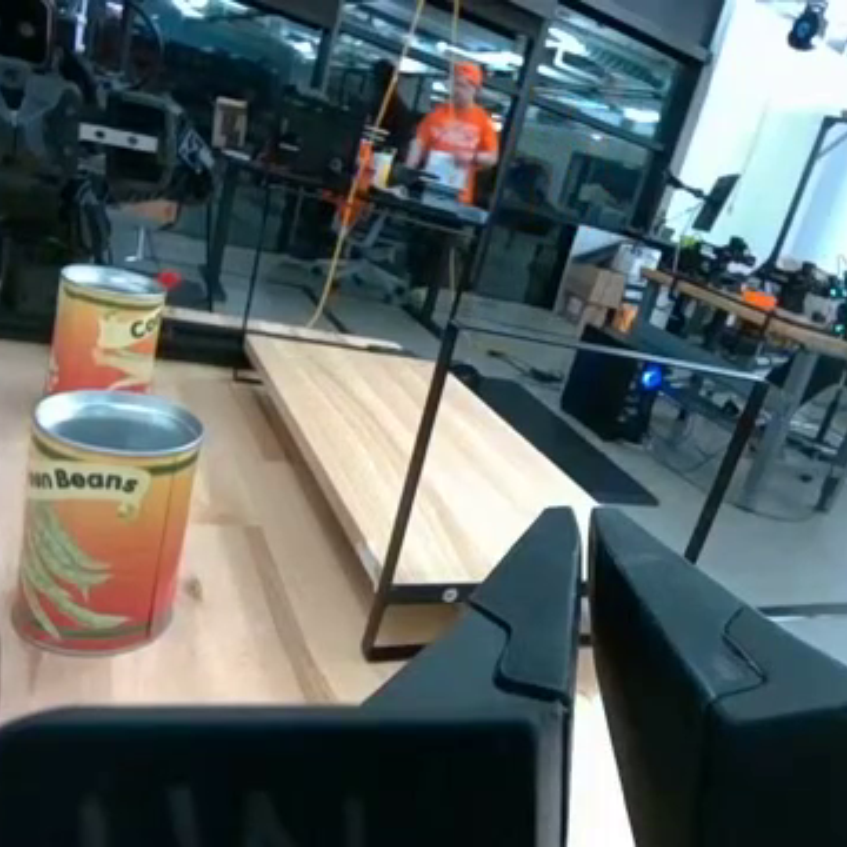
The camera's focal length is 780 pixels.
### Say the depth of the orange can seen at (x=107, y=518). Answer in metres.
It's about 0.310 m away.

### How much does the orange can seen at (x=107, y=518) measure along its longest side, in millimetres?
My estimate is 114 mm.

